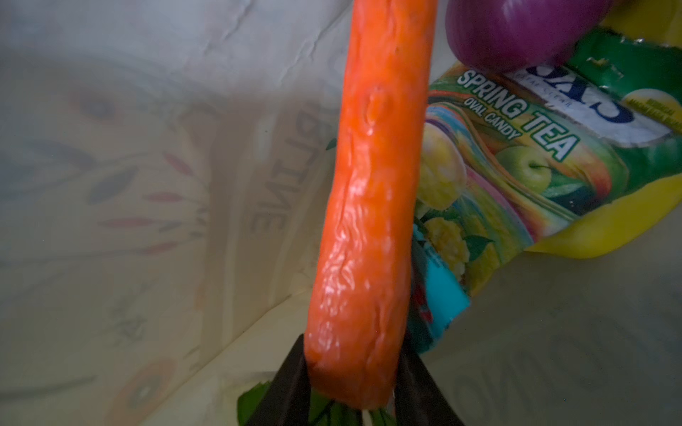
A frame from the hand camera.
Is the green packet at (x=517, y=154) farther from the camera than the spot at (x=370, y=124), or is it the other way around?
The farther one is the green packet at (x=517, y=154).
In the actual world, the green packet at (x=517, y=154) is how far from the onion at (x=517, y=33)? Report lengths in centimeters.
~4.7 cm
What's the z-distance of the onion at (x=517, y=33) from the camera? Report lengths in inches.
3.9 in.
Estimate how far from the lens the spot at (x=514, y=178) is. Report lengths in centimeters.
I'd estimate 10.6 cm.
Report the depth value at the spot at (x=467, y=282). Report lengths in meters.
Roughly 0.109 m.
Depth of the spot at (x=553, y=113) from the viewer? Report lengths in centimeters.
Roughly 10.8 cm.
